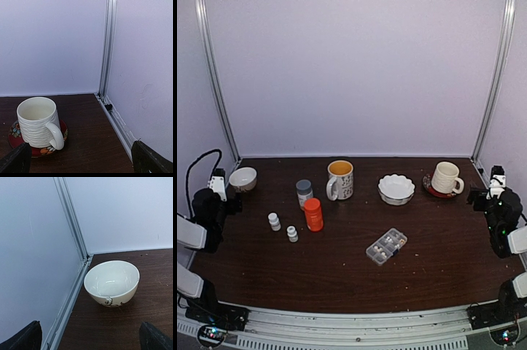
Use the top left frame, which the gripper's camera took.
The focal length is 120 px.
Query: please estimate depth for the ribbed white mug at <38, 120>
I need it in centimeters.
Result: About 21.6 cm.
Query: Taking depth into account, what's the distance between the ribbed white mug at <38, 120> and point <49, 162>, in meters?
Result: They're about 0.101 m apart.
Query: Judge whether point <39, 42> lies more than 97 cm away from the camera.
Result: no
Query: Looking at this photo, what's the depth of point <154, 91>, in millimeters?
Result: Approximately 269 mm.
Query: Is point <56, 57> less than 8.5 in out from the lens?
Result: no
